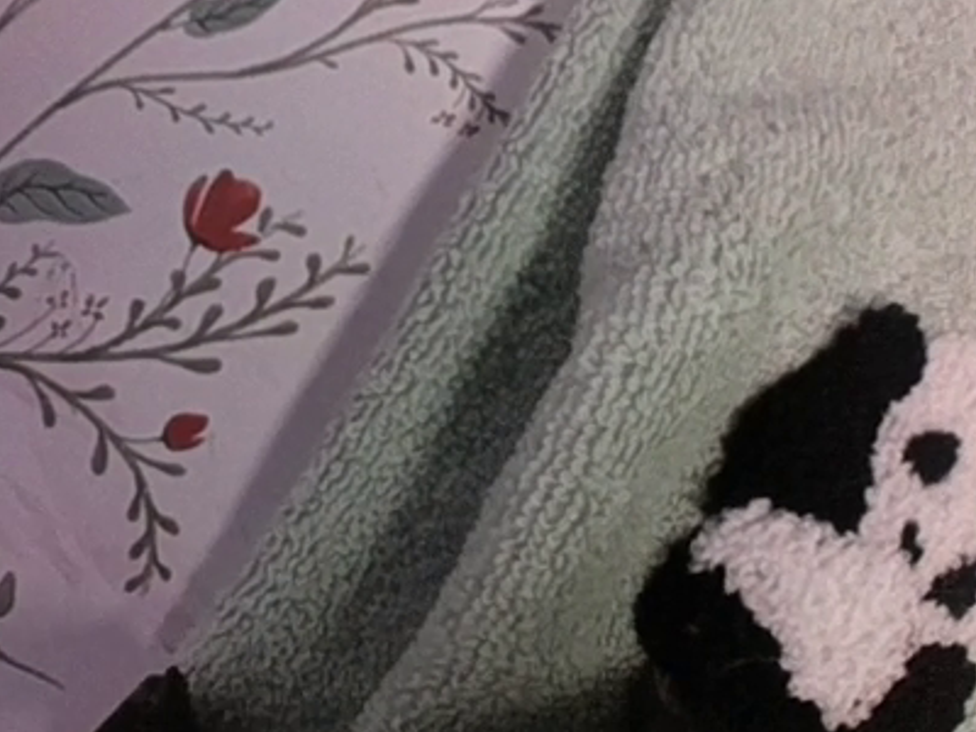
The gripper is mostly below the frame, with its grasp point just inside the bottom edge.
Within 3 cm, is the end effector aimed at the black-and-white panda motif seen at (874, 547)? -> no
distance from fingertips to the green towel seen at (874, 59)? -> 10.6 cm
